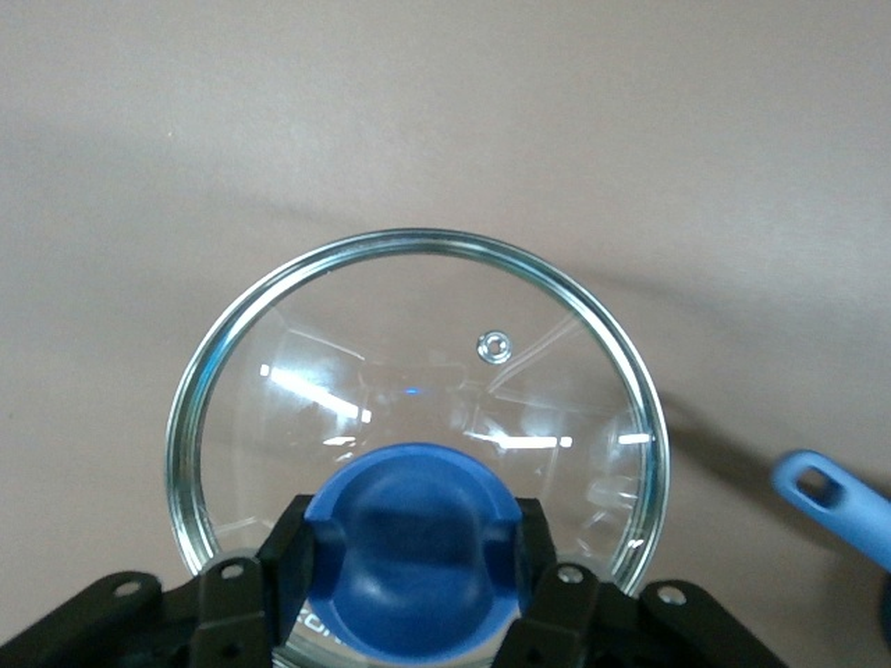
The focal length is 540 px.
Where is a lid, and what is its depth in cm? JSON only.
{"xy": [391, 337], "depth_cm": 33.6}
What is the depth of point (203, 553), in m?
0.186
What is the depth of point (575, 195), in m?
0.342
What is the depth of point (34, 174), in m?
0.365
